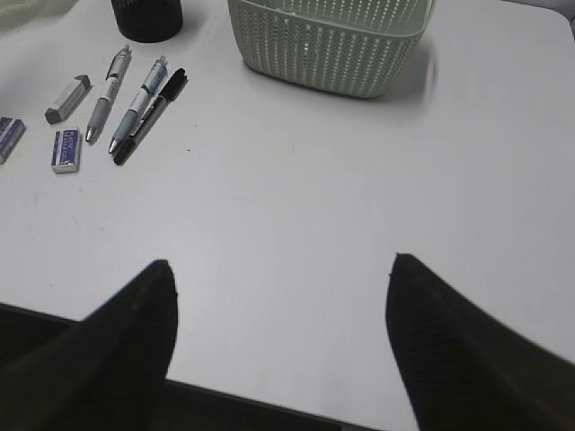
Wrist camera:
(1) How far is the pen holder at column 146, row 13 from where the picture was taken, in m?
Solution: roughly 0.49 metres
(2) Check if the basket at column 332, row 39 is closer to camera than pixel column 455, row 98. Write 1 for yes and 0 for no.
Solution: 1
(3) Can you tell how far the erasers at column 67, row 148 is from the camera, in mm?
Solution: roughly 411 millimetres
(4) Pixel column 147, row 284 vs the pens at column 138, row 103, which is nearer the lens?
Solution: pixel column 147, row 284
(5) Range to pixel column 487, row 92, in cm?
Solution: roughly 51 centimetres
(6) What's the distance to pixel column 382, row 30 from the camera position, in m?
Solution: roughly 0.54 metres
